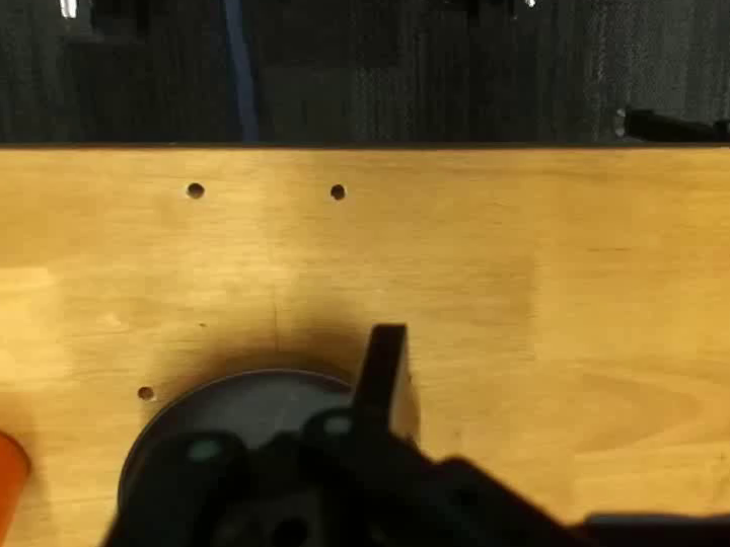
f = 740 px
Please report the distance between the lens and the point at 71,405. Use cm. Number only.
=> 48.7
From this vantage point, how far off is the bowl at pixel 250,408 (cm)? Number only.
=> 43.4
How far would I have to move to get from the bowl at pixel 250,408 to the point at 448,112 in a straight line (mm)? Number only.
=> 858
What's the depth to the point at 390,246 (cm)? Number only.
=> 46.4
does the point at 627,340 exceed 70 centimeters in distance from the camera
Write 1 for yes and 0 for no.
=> 0
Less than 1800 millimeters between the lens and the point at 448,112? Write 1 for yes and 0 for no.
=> 1
